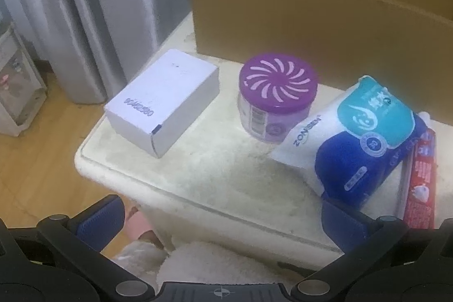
Operator: If the purple-lidded jar near <278, 85> tows the red toothpaste tube near <415, 209> behind it, which way is the pair heading in the image, right or left?
Robot: Left
Operator: Would someone who claims the cardboard box near <350, 0> lies right of the image centre be mistaken?
Robot: No
Operator: Between the red toothpaste tube near <415, 209> and the image centre, which has the larger pixel x-coordinate, the object or the centre?
Robot: The object
Operator: Seen from the camera, in which direction would pushing the blue wipes pack near <346, 148> sideways never bring it nearer to the purple-lidded jar near <278, 85>: left or right?
Robot: Right
Operator: If this photo were flipped top to bottom, which half would the part of the cardboard box near <350, 0> appear in, right or left?
Robot: Right
Operator: Assuming grippers parked at each side edge of the image and the closer one picks things up, will the right gripper pick up the blue wipes pack near <346, 148>?
Robot: Yes
